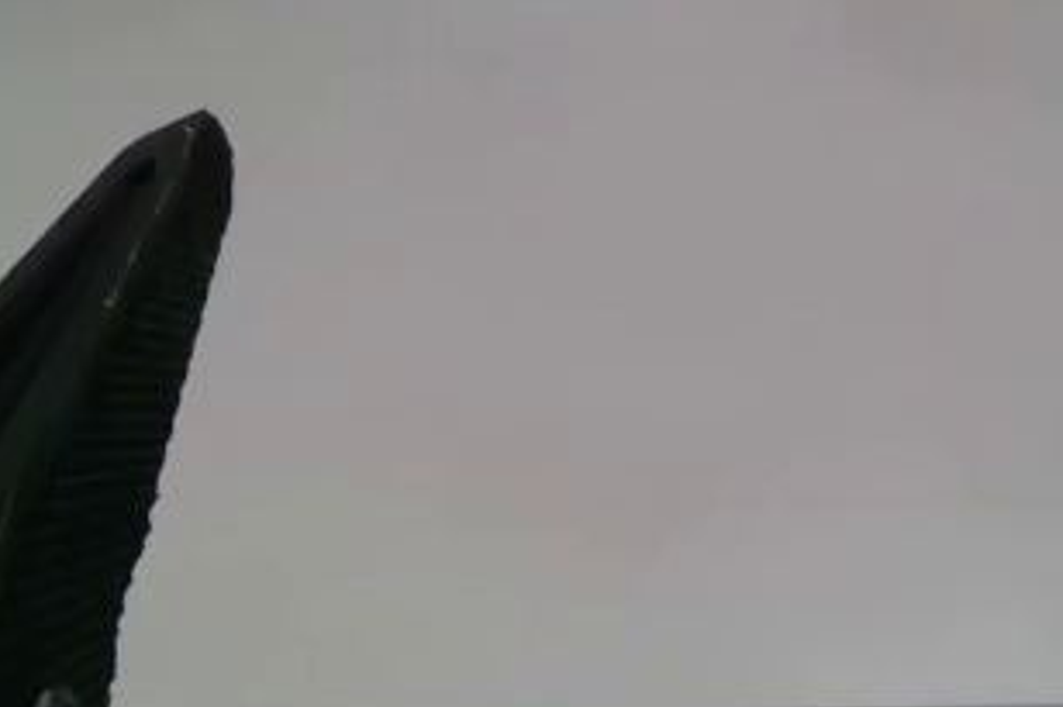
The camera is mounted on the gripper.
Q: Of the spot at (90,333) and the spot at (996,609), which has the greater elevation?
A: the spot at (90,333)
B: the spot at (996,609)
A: A
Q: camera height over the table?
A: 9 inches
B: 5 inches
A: A
